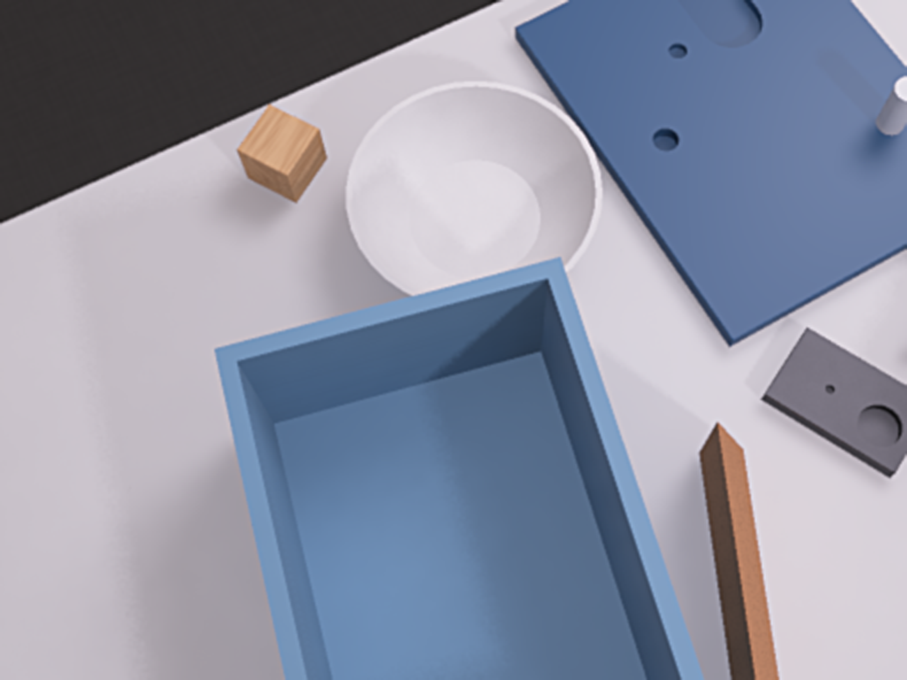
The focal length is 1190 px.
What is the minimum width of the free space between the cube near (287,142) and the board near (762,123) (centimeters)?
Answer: 12.3
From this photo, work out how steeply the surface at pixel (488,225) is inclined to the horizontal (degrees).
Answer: 0
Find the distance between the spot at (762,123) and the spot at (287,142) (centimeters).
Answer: 24.3
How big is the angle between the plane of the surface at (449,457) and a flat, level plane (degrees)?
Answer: 0
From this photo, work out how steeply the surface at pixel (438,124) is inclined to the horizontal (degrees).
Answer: 51
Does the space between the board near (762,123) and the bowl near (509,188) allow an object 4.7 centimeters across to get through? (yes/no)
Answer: No.
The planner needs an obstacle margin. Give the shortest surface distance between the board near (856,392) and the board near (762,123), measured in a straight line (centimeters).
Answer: 1.1
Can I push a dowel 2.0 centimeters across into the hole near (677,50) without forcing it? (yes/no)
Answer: No.
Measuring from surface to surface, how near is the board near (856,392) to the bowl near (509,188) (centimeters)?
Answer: 10.8
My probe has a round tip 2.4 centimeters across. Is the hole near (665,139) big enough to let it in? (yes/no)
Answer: No.
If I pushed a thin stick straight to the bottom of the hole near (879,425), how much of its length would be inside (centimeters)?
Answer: 0.6
